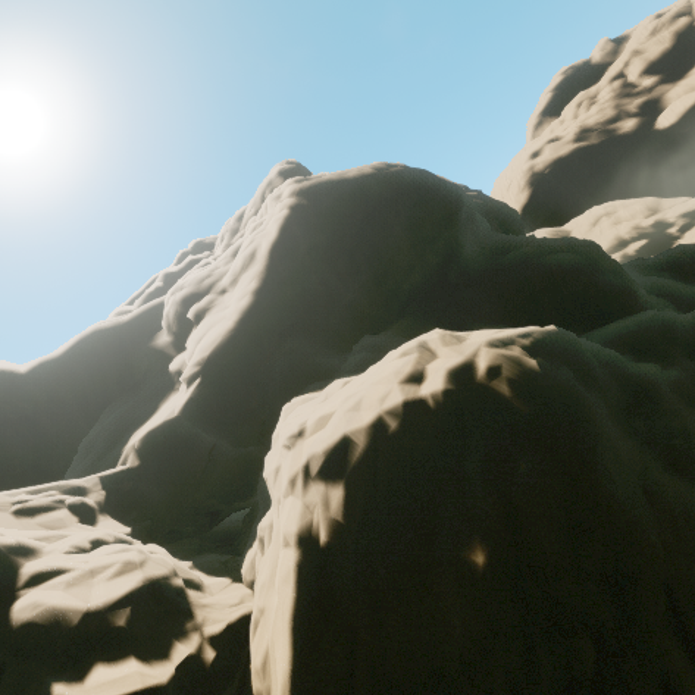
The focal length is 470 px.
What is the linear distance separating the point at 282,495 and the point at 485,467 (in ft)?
16.9

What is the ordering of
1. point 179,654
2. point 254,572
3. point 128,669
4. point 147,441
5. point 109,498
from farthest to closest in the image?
point 147,441 → point 109,498 → point 254,572 → point 179,654 → point 128,669

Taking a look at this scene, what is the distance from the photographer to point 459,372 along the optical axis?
1164cm

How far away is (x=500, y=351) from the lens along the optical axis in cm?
1185

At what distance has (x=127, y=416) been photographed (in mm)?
25271

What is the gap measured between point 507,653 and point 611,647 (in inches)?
70.8

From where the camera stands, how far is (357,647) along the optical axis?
9419 millimetres

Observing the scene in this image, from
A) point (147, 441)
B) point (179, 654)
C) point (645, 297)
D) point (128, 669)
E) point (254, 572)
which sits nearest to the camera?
point (128, 669)

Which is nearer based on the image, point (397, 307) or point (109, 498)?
point (109, 498)

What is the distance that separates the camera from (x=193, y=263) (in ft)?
142

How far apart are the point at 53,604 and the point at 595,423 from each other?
11174 mm

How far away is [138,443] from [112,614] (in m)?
11.6

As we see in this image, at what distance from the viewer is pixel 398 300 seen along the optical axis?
24.7m

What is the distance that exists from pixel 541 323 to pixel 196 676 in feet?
62.8

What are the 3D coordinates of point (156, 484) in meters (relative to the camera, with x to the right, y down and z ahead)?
(-7.75, 5.42, 18.91)

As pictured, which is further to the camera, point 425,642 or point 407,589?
point 407,589

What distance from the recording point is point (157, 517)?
18.0 meters

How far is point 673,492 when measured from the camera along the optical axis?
10.3 m

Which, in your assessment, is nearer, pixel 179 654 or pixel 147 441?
pixel 179 654

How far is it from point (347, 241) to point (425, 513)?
1810 cm

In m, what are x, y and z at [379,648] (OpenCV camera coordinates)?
(0.52, 5.40, 9.28)

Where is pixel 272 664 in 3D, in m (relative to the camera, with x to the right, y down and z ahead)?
(-1.52, 6.10, 9.75)

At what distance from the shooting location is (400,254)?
82.6 ft
